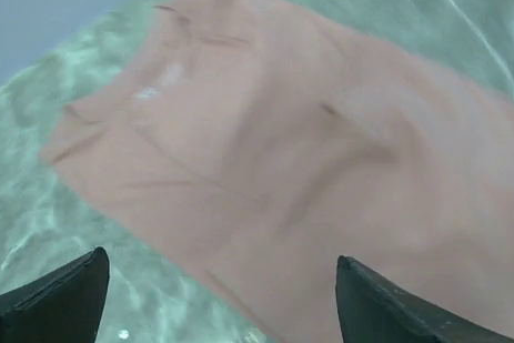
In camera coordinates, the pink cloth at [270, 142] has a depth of 36 cm.
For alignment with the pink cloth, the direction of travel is right.
